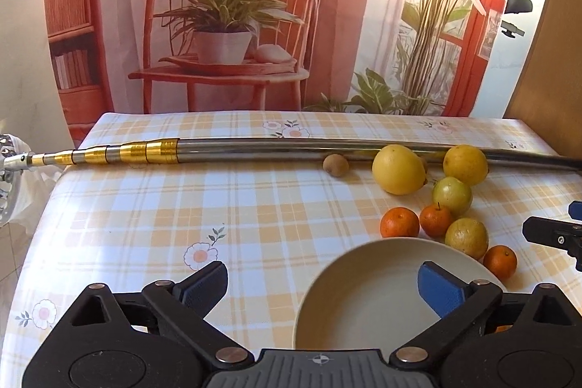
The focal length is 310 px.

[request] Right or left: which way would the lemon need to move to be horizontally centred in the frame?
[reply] Left
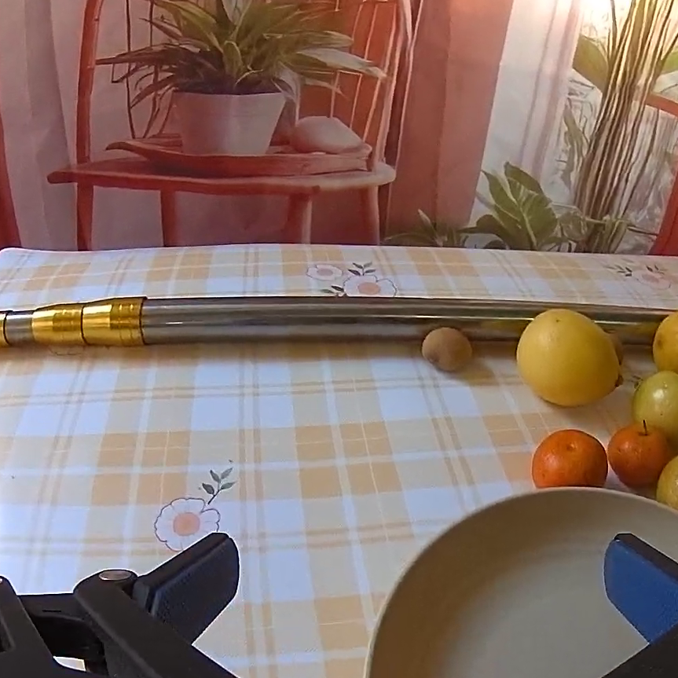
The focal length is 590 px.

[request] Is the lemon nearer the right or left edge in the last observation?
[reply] Right
